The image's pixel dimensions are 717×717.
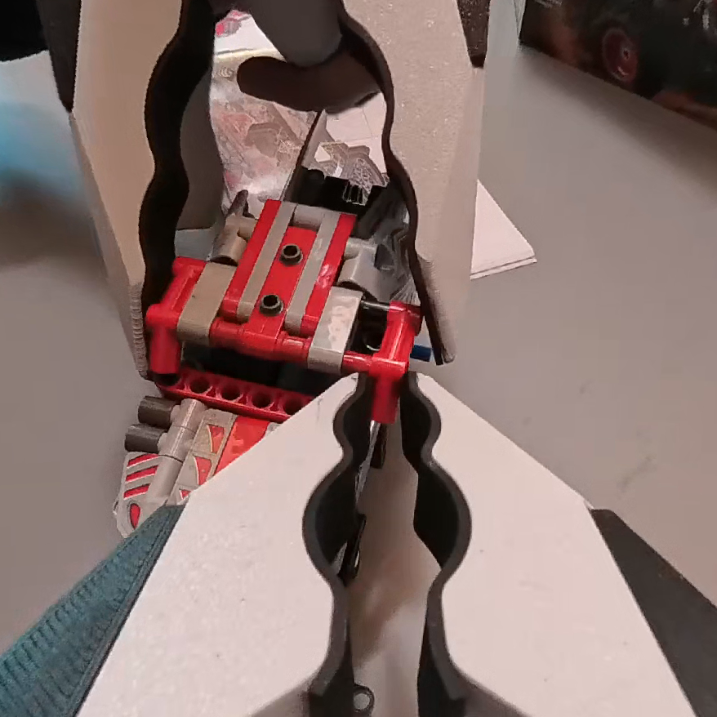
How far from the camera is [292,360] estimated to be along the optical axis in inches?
6.13

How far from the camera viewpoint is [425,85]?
0.155 m

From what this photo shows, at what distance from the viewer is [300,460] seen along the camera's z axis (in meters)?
0.103

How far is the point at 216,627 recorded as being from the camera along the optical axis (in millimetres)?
73

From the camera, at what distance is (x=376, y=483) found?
0.230 m

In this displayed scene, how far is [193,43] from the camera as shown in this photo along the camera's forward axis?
168mm

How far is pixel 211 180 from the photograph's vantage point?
0.212 m
